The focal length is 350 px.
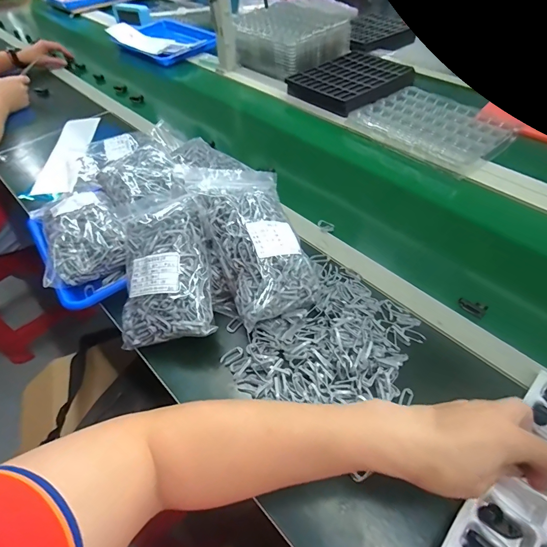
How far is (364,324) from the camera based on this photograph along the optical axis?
44.7 centimetres

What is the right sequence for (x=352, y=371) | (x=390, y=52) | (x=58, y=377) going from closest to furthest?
(x=352, y=371)
(x=58, y=377)
(x=390, y=52)

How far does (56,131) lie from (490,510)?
1047 mm

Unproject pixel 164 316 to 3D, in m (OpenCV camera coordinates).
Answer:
(-0.132, 0.053, 0.421)

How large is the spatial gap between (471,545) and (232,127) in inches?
47.63

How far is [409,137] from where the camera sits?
723 mm

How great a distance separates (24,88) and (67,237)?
26.11 inches

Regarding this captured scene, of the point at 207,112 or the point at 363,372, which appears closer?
the point at 363,372

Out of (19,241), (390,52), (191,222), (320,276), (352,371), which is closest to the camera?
(352,371)

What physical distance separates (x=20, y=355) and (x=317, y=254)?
1240 mm

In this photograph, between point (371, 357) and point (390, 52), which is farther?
point (390, 52)

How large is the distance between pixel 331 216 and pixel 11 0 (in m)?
1.920

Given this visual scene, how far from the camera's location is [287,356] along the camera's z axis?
0.435 metres

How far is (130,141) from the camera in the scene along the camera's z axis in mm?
722

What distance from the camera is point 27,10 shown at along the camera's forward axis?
174.9 cm

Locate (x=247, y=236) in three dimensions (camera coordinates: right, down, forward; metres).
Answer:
(-0.031, -0.045, 0.424)

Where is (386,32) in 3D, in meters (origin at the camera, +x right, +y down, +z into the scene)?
(0.361, -0.769, 1.109)

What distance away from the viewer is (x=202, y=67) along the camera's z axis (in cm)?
107.0

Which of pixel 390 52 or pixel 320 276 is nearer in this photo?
pixel 320 276

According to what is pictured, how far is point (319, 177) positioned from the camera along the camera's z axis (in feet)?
3.848

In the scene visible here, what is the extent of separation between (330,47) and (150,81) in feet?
2.068

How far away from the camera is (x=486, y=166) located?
676 millimetres

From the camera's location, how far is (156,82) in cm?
120.0
